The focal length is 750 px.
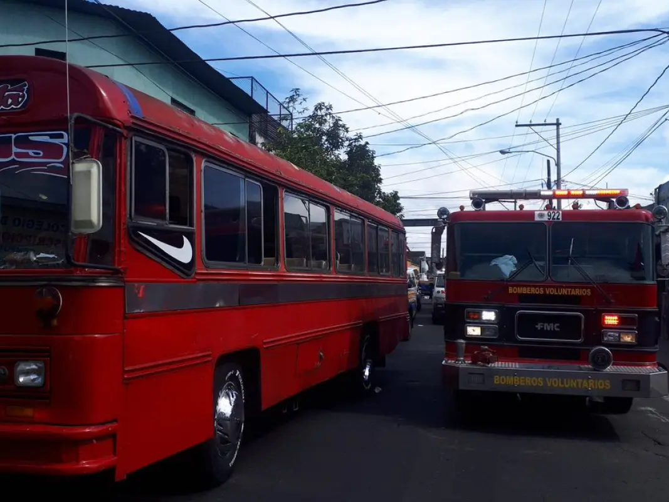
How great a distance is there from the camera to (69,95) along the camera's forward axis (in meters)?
4.91

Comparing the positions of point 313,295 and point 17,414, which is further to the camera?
point 313,295

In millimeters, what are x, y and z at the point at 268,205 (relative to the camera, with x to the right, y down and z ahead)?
(-691, -472, 7825)

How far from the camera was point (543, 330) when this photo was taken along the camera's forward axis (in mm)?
9083

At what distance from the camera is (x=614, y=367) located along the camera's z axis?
8.78 meters

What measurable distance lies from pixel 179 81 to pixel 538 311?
14354mm

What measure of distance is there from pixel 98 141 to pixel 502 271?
5.79m

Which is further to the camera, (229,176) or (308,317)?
(308,317)

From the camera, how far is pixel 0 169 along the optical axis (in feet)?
16.4

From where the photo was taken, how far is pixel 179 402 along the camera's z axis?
18.5ft

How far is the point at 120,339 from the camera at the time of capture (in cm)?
487

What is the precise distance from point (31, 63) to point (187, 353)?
2.35 m

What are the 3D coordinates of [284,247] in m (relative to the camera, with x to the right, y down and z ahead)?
(-0.54, -0.04, 8.24)

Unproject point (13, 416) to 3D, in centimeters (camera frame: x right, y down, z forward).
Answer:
(-200, 103, 468)

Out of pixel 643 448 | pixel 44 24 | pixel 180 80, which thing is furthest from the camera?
pixel 180 80

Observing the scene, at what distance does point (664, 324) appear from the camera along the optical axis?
74.5ft

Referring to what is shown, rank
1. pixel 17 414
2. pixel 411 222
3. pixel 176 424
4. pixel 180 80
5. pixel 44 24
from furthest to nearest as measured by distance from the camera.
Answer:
pixel 411 222, pixel 180 80, pixel 44 24, pixel 176 424, pixel 17 414

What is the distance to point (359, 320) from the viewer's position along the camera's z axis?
11.3 meters

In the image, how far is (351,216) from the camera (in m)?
11.3

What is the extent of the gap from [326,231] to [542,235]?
2.76 meters

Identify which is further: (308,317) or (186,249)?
(308,317)

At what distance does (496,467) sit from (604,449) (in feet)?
5.45

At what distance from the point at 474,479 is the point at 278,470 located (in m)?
1.83
